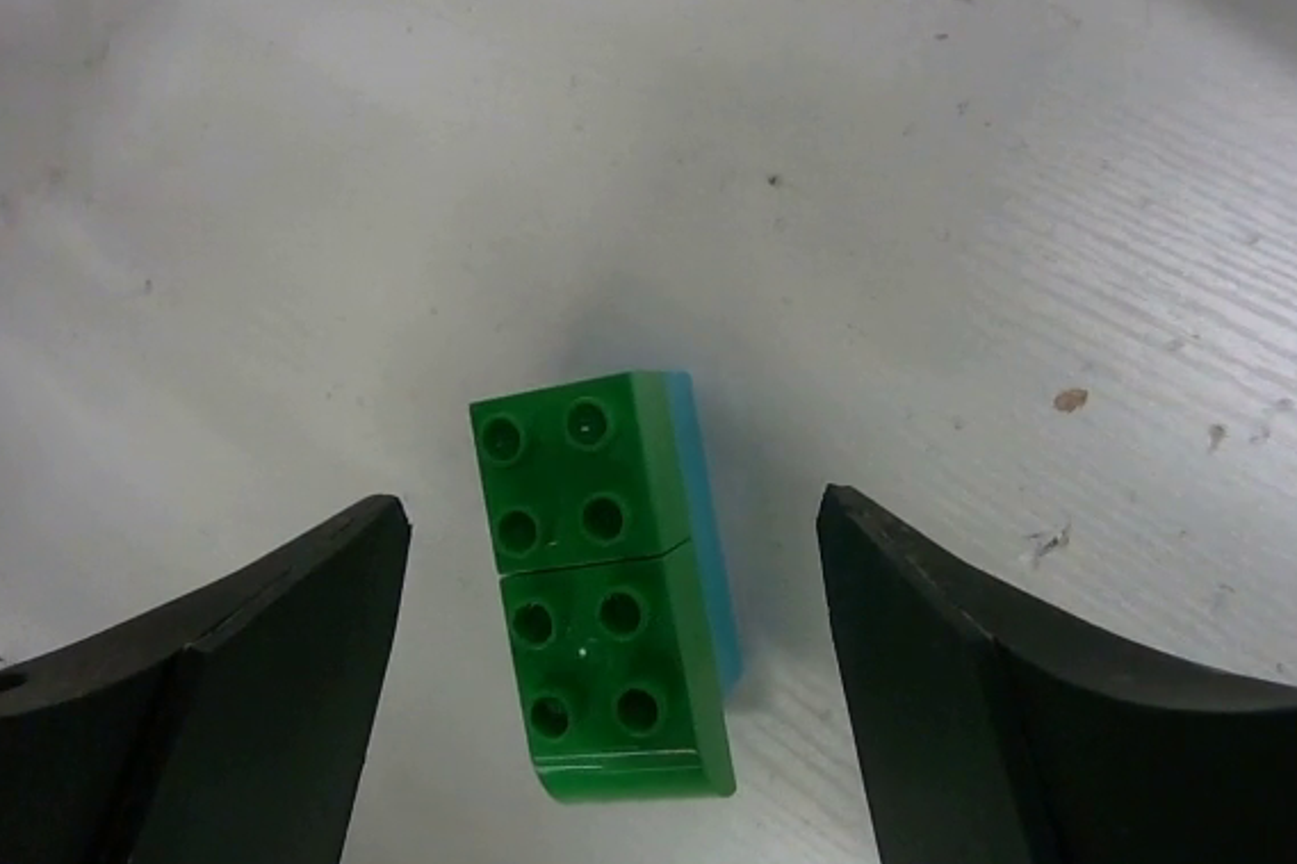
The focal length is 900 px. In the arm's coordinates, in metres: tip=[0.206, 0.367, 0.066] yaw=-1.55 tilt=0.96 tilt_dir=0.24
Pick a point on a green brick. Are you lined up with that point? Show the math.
Green brick: pixel (609, 639)
Going straight down, the gripper lands at: (610, 510)
Offset right in the picture ≈ -0.001 m
Offset up in the picture ≈ -0.022 m
Picture right, in the arm's axes = (cos(yaw), sin(yaw)) = (cos(-1.55), sin(-1.55)) = (0.021, -1.000)
Picture up, in the arm's axes = (-sin(yaw), cos(yaw)) = (1.000, 0.021)
Move = offset right × picture right + offset up × picture up = -0.001 × (0.021, -1.000) + (-0.022) × (1.000, 0.021) = (-0.022, 0.001) m
Target = tip + move = (0.206, 0.367) + (-0.022, 0.001) = (0.184, 0.368) m
Distance to move = √((-0.022)² + 0.001²) = 0.022 m
Lined up (within 0.02 m)? 0.022 ≥ 0.02, so no
